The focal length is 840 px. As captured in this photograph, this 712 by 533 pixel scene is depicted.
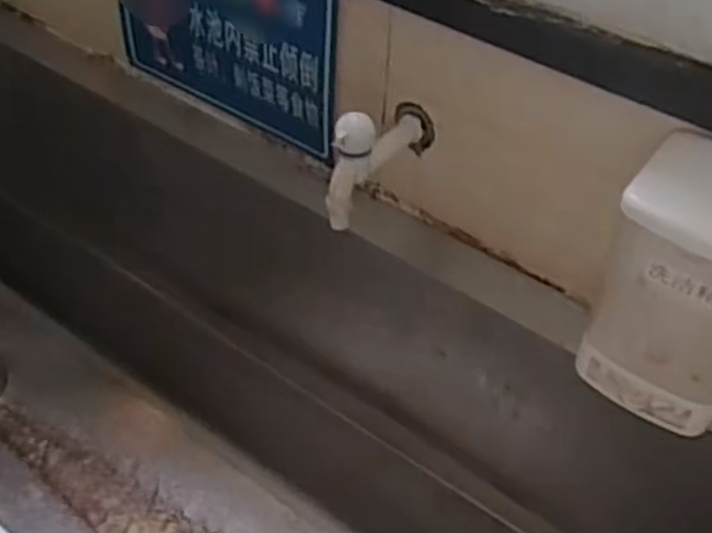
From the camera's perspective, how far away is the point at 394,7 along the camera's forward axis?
69.7cm

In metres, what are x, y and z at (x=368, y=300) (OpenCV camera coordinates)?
(0.014, 0.035, 0.886)

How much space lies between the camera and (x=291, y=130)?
33.70 inches

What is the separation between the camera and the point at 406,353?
0.888 metres

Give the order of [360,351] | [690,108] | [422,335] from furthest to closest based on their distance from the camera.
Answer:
1. [360,351]
2. [422,335]
3. [690,108]

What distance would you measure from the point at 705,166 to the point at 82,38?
75.0 cm

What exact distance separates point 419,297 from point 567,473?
9.08 inches

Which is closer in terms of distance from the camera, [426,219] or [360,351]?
[426,219]

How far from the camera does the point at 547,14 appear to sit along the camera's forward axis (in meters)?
0.615

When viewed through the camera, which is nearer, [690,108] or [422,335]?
[690,108]

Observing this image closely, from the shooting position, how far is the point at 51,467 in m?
1.159

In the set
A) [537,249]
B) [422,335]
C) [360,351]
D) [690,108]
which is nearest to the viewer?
[690,108]

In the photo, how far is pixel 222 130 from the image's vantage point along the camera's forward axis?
0.915 m

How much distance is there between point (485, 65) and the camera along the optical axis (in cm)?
67.0

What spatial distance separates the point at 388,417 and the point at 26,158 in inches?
22.01

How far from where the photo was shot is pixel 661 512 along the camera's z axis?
31.71 inches

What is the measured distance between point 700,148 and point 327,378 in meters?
0.563

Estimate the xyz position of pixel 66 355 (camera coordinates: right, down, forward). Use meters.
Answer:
(-0.413, 0.125, 1.239)

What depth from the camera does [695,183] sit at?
53.9cm

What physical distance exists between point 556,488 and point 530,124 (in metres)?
0.384

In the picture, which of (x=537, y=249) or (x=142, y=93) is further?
(x=142, y=93)

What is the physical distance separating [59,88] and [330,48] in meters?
0.461

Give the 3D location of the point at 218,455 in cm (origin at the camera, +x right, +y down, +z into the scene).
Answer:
(-18.2, 25.0, 114.9)
